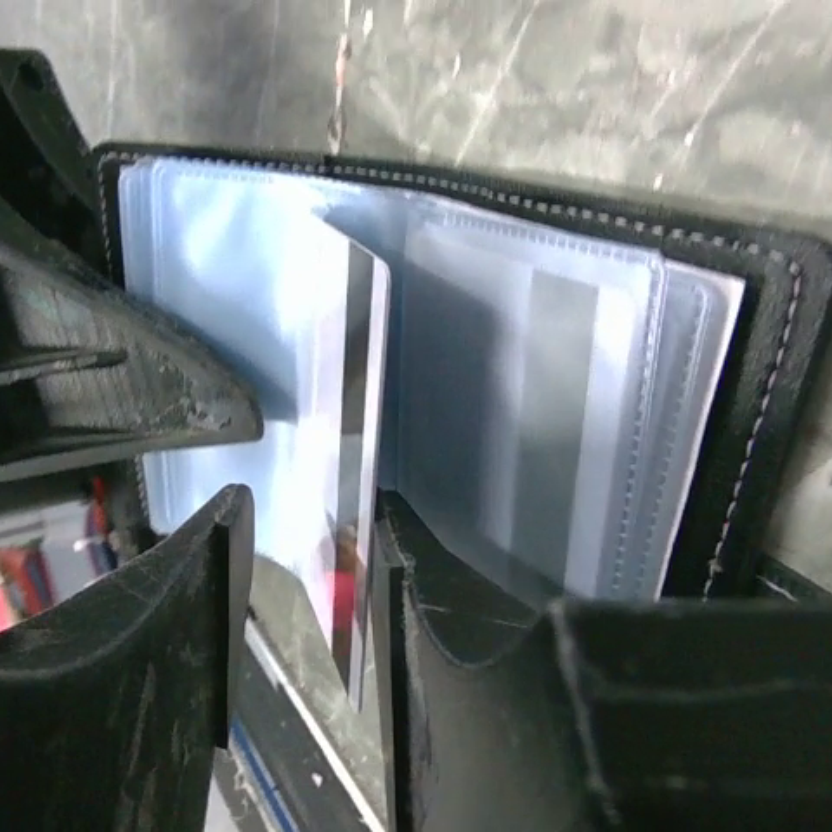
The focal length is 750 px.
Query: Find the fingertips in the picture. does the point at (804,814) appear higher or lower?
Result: In the picture, the point at (804,814) appears lower than the fingertips.
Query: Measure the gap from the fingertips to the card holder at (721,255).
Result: Around 8.7 centimetres, I'd say.
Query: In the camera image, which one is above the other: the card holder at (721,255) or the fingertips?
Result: In the camera image, the card holder at (721,255) is above the fingertips.
